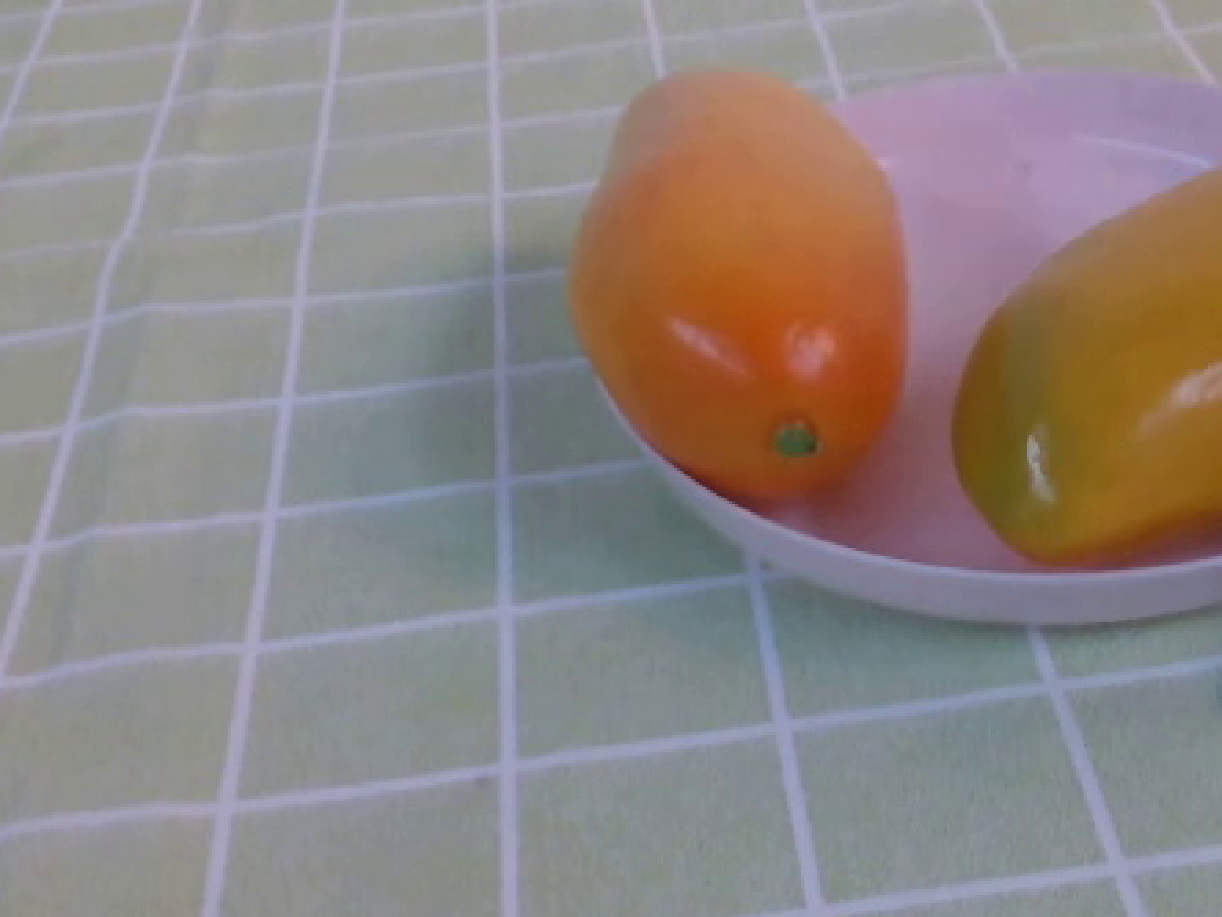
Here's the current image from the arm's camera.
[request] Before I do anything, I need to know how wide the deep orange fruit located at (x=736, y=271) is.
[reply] Approximately 63mm
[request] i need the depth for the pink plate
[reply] Approximately 405mm
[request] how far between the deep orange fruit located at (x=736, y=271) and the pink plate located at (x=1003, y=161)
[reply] Approximately 144mm
